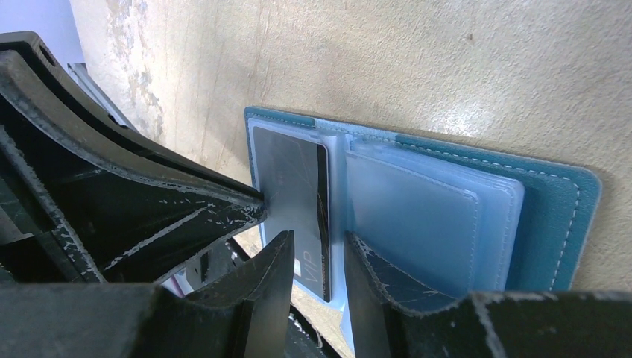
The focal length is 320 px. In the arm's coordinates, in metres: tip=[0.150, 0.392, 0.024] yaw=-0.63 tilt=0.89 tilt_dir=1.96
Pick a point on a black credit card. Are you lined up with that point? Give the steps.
Black credit card: pixel (291, 158)
Going straight down, the gripper lands at: (324, 237)
Gap right in the picture ~ -0.022 m
Gap up in the picture ~ 0.033 m
Picture right, in the arm's axes = (cos(yaw), sin(yaw)) = (cos(-0.63), sin(-0.63)) = (0.808, -0.589)
Picture up, in the arm's axes = (-sin(yaw), cos(yaw)) = (0.589, 0.808)
Move = gap right * picture right + gap up * picture up = -0.022 * (0.808, -0.589) + 0.033 * (0.589, 0.808) = (0.002, 0.040) m
New position = tip + move = (0.150, 0.392) + (0.002, 0.040) = (0.152, 0.432) m
Distance to move = sqrt(0.002**2 + 0.040**2) = 0.040 m
Lined up (within 0.02 m)? 0.040 >= 0.02, so no
